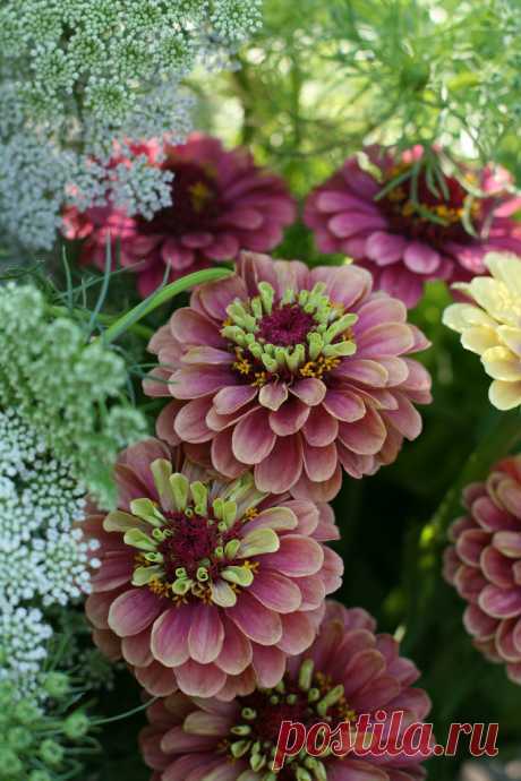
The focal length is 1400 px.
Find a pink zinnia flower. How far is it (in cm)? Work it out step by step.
Pixel: (290, 375)
Endpoints: (150, 348), (428, 391)
Size in pixels = √((428 - 150)² + (391 - 348)²) = 281 px
Actual size ≈ 7.2 cm
Distance = focal length × actual size / size in pixels = 1400 × 7.2 / 281 = 35.9 cm
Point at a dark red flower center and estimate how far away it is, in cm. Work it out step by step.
Pixel: (428, 208)
Endpoints: (386, 194), (475, 224)
Size in pixels = √((475 - 386)² + (224 - 194)²) = 94 px
Actual size ≈ 2.9 cm
Distance = focal length × actual size / size in pixels = 1400 × 2.9 / 94 = 43.2 cm
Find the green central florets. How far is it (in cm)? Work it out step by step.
Pixel: (193, 538)
Endpoints: (109, 515), (276, 549)
Size in pixels = √((276 - 109)² + (549 - 515)²) = 170 px
Actual size ≈ 4.2 cm
Distance = focal length × actual size / size in pixels = 1400 × 4.2 / 170 = 34.6 cm
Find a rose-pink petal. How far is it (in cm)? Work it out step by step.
Pixel: (133, 611)
Endpoints: (111, 628), (155, 595)
Size in pixels = √((155 - 111)² + (628 - 595)²) = 55 px
Actual size ≈ 1.3 cm
Distance = focal length × actual size / size in pixels = 1400 × 1.3 / 55 = 33.1 cm
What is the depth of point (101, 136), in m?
0.388
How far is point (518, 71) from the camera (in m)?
0.402
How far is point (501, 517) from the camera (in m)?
0.400
